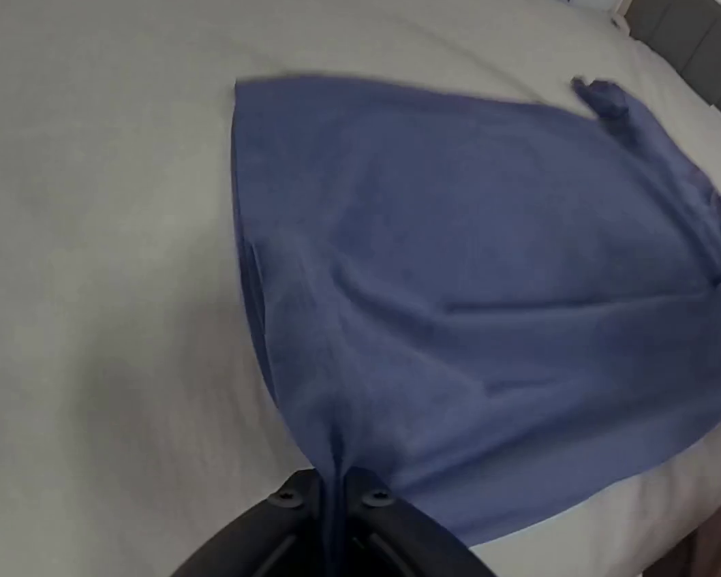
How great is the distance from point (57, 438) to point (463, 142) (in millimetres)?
325

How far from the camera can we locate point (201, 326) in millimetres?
182

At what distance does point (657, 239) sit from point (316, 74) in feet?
1.13

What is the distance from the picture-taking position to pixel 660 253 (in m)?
0.29

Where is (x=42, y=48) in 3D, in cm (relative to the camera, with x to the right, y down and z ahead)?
(-35.4, -28.3, 28.6)

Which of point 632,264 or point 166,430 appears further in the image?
point 632,264

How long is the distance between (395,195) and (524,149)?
0.474 feet

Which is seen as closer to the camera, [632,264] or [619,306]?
[619,306]

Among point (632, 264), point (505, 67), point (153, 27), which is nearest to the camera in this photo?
point (632, 264)

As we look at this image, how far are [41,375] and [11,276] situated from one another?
0.07 metres

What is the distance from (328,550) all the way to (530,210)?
0.25 metres

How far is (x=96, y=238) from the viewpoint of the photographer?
193mm

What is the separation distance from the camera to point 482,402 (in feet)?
0.61

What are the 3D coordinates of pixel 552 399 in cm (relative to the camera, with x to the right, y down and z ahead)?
(11.3, 6.3, 20.4)

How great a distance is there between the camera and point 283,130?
259mm

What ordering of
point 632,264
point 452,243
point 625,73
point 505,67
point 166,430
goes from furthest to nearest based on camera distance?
1. point 625,73
2. point 505,67
3. point 632,264
4. point 452,243
5. point 166,430

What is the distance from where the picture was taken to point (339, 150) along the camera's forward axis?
0.25m

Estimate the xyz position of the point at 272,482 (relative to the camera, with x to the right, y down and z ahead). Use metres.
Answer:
(-0.037, 0.086, 0.154)

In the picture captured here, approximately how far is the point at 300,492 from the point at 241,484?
78 mm

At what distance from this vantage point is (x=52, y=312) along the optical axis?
0.544ft

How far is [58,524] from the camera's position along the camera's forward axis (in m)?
0.12

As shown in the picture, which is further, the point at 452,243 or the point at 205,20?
the point at 205,20

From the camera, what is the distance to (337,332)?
18.1 centimetres
